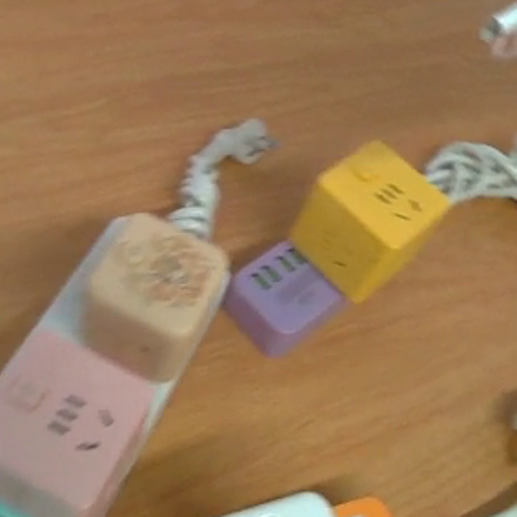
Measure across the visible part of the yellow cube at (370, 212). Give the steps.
True size: about 8.0 cm
Opposite edges: (316, 267), (414, 169)
Apparent size = sqrt((414 - 316)^2 + (267 - 169)^2) = 139 px
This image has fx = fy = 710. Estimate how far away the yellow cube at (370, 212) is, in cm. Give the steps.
Depth = focal length * true size / apparent size = 710 * 8.0 / 139 = 40.9 cm
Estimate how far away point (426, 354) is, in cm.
44.2
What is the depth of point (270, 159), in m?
0.53
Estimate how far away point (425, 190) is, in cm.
40.6
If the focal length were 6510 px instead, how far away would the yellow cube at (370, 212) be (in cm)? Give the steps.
Depth = focal length * true size / apparent size = 6510 * 8.0 / 139 = 374.7 cm
